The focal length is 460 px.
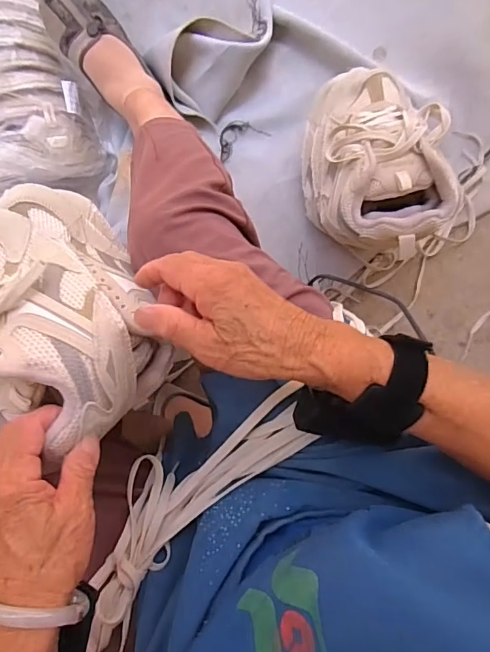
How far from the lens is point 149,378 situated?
394 millimetres

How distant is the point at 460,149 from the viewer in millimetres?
742

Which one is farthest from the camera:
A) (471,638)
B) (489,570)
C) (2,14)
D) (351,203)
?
(2,14)

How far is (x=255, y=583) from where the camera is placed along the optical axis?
0.290 m

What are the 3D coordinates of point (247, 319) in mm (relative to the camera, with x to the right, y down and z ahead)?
(0, -3, 282)

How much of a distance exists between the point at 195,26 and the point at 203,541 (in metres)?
0.654

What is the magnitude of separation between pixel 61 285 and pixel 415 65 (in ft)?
2.237

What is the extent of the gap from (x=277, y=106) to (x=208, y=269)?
552mm

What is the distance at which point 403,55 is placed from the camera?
2.483 feet

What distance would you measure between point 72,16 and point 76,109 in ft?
0.367

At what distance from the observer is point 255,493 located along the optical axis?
0.359 meters

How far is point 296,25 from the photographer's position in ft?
2.421

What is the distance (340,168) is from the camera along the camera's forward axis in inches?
21.50

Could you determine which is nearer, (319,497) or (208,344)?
(208,344)

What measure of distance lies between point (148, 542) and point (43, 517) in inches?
5.69

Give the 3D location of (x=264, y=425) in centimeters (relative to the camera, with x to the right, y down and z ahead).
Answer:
(1.5, 8.5, 38.6)

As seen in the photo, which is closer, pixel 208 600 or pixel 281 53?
pixel 208 600

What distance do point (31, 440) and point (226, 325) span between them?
141 mm

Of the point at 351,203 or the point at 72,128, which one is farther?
the point at 72,128

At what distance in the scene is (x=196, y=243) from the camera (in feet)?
1.223

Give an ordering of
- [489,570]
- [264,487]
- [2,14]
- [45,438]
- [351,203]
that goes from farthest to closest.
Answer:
[2,14] > [351,203] > [264,487] > [45,438] > [489,570]

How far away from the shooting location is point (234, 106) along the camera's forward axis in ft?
2.434

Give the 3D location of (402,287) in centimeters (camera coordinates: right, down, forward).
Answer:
(23.7, -5.6, 75.1)
